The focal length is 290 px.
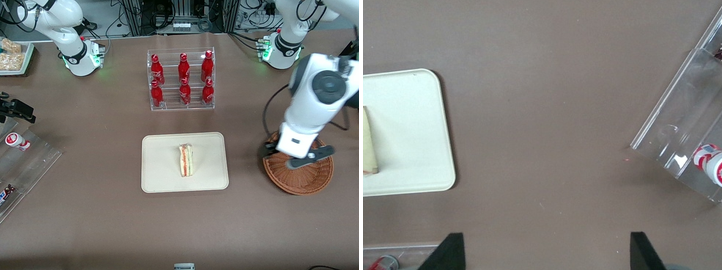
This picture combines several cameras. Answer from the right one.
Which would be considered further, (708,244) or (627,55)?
(708,244)

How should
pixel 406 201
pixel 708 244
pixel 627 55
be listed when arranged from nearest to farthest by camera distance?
pixel 627 55 → pixel 708 244 → pixel 406 201

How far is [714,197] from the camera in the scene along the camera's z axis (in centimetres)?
56.4

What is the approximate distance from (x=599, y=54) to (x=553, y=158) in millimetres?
231

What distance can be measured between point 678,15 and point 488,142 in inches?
17.67

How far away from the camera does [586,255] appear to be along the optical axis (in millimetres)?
643

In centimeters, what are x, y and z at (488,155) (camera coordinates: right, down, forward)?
(-11.4, 4.5, 63.1)

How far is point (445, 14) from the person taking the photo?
59.3cm

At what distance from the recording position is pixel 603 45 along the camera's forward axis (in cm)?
55.7

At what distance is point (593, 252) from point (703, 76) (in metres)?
0.432

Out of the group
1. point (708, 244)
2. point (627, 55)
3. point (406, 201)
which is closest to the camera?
point (627, 55)

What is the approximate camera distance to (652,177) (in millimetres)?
591

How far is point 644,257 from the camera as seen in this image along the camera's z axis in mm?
111

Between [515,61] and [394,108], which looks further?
[394,108]

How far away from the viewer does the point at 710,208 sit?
1.916ft

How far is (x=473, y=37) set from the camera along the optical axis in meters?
0.592

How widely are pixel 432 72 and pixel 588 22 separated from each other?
326mm

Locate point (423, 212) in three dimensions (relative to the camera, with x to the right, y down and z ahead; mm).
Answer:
(-265, 174, 682)

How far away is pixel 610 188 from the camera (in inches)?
23.90

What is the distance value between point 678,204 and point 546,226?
0.941ft

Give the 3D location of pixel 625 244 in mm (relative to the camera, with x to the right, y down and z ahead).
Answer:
(183, 241, 627)

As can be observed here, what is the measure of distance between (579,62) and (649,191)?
0.994 ft
